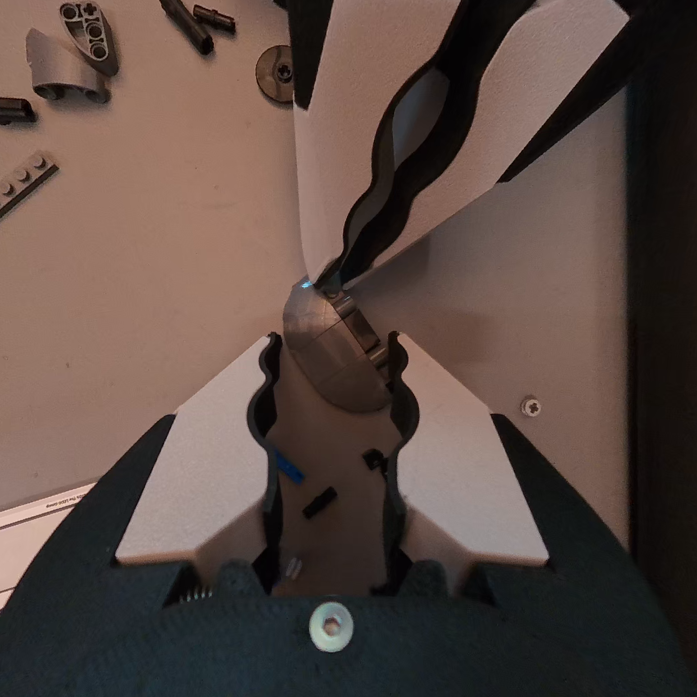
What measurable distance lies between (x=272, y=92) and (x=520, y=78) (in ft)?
0.356

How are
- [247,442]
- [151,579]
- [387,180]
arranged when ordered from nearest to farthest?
1. [151,579]
2. [247,442]
3. [387,180]

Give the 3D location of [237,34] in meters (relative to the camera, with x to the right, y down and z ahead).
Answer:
(-0.048, -0.132, 0.163)

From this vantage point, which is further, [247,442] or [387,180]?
[387,180]

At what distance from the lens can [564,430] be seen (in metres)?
0.169

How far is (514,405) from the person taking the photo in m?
0.167

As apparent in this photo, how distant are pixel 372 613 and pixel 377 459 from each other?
108mm

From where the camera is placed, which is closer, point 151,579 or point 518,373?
point 151,579

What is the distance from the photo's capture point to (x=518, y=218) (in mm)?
174

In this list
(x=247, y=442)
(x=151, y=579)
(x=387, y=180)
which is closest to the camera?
(x=151, y=579)

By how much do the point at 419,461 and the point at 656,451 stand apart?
147mm

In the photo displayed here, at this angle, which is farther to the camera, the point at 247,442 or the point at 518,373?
the point at 518,373

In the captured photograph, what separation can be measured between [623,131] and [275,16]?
0.166 meters

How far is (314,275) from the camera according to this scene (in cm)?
13.9

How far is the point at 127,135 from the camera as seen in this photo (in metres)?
0.153

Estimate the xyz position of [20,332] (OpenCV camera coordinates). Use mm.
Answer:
(-132, -6, 141)

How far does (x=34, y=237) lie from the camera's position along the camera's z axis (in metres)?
0.145

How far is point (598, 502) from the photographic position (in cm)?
16.8

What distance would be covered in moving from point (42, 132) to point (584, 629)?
0.225 m

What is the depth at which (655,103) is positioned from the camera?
0.174 m

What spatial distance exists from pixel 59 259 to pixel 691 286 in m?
0.261

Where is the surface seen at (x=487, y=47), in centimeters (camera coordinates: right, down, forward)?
(3.1, -6.7, 8.9)

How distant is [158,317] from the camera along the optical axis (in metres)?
0.149
